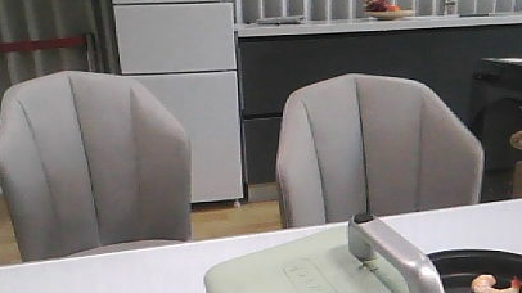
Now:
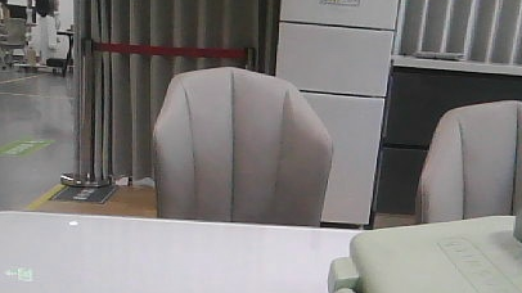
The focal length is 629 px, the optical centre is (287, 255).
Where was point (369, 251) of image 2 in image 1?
[222, 286]
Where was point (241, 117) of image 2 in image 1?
[88, 122]
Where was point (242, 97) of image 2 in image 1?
[85, 101]
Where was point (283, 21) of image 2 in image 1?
[117, 4]
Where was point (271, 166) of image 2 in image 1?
[130, 167]
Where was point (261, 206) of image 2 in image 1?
[127, 209]
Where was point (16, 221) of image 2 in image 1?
out of view
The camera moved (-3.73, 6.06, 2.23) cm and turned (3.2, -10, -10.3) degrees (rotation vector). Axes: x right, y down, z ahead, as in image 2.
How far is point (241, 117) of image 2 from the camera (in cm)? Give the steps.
In image 1: (88, 122)
Lens distortion: small
Without the rotation = (88, 122) rotated by (-3.2, 10, 10.3) degrees = (227, 140)
Shift in y = 140 − 117 = 23 px
Pixels from centre = 140 − 255 = -115 px
Depth = (focal length × move down − pixels from centre × move ahead) ÷ shift = (629 × 6.06 − (-115) × 2.23) ÷ 23 = (3811.74 − (-256.45)) ÷ 23 = 4068.19 ÷ 23 = 176.9 cm
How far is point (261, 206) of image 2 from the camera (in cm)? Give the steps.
In image 1: (127, 209)
Lens distortion: small
Without the rotation = (127, 209) rotated by (-3.2, 10, 10.3) degrees = (247, 228)
Shift in y = 228 − 206 = 22 px
Pixels from centre = 228 − 255 = -27 px
Depth = (focal length × move down − pixels from centre × move ahead) ÷ shift = (629 × 6.06 − (-27) × 2.23) ÷ 22 = (3811.74 − (-60.21)) ÷ 22 = 3871.95 ÷ 22 = 176.0 cm
